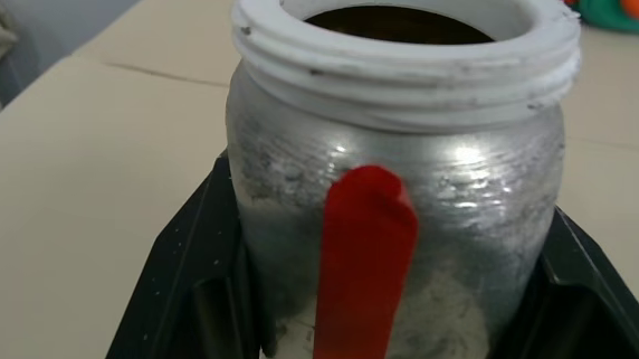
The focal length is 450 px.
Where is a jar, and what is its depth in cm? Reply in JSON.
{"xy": [461, 121], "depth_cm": 5.2}
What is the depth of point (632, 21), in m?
0.39
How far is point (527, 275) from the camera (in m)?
0.06
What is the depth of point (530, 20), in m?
0.06
